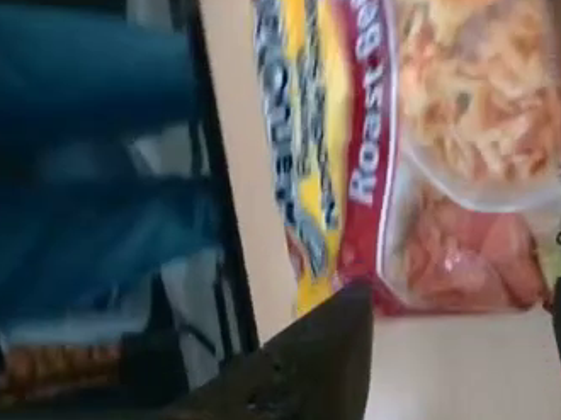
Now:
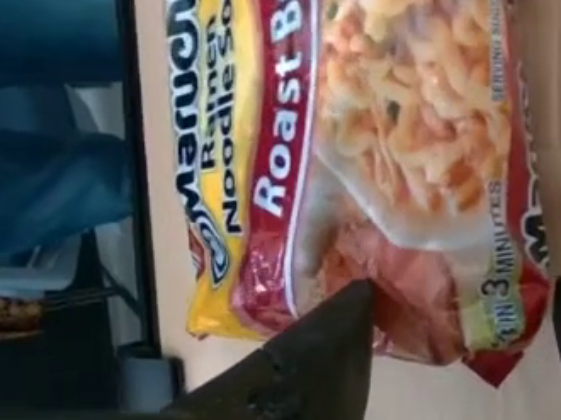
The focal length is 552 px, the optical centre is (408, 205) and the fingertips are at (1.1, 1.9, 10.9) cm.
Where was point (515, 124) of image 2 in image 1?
out of view
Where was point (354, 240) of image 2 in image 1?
[433, 217]
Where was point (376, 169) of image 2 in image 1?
[448, 153]
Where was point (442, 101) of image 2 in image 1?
[507, 85]
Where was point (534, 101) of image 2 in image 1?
out of view
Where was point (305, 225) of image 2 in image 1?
[394, 207]
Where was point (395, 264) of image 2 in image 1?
[474, 230]
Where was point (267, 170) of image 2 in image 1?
[358, 166]
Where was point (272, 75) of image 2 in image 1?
[360, 87]
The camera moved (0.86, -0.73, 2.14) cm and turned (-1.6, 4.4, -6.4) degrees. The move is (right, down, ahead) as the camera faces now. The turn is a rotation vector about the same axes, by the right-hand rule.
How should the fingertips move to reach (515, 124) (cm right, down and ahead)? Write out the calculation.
In image 1: out of view, so can't triangulate
Depth by eye: about 9.5 cm
Right of the camera = (x - centre x) * depth / focal length = (515 - 408) * 9.5 / 552 = 1.8 cm
Down from the camera = (y - centre y) * depth / focal length = (124 - 205) * 9.5 / 552 = -1.4 cm
From the fingertips = (right, down, depth) - fingertips = (1.8, -1.4, 9.5) - (1.1, 1.9, 10.9) = (0.7, -3.3, -1.4) cm
Would closing now pinch that exact spot? no
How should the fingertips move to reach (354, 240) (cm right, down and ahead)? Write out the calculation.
In image 1: (433, 217)
Lens distortion: small
Corrected for the turn = (433, 217) rotated by (1.6, -4.4, 6.4) degrees = (390, 202)
Disparity in y = 202 - 240 = -38 px
Pixels from centre = 202 - 205 = -3 px
Depth = (focal length * move down - pixels from centre * move ahead) / disparity = (552 * (-0.73) - (-3) * 2.14) / (-38) = (-402.96 - (-6.42)) / (-38) = -396.54 / (-38) = 10.4 cm
Right of the camera = (x - centre x) * depth / focal length = (354 - 408) * 10.4 / 552 = -1.0 cm
Down from the camera = (y - centre y) * depth / focal length = (240 - 205) * 10.4 / 552 = 0.7 cm
From the fingertips = (right, down, depth) - fingertips = (-1.0, 0.7, 10.4) - (1.1, 1.9, 10.9) = (-2.1, -1.2, -0.5) cm
Would closing now pinch that exact spot? maybe
